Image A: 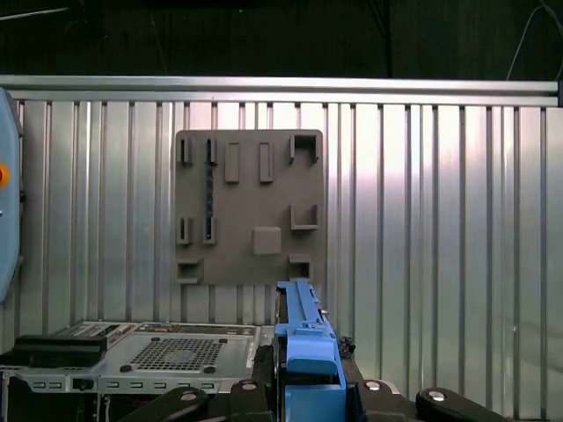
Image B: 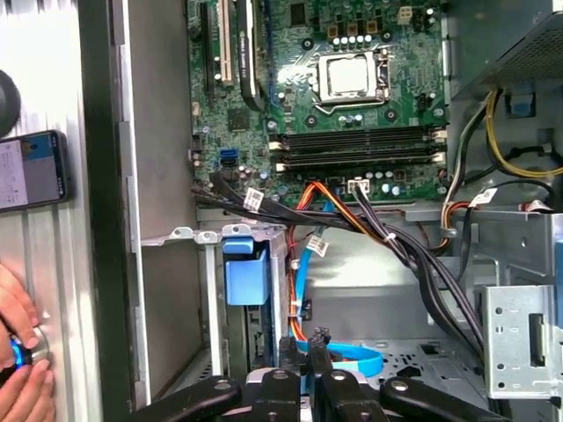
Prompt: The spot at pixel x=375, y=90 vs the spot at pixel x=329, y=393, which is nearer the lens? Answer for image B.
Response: Closer: the spot at pixel x=329, y=393

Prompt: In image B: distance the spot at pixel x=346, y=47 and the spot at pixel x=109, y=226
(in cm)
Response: The distance is about 26.5cm.

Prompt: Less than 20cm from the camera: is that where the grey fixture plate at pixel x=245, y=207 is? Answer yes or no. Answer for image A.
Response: No.

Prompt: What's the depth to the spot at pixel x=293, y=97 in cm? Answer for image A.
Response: The spot at pixel x=293, y=97 sits about 49.5cm away.

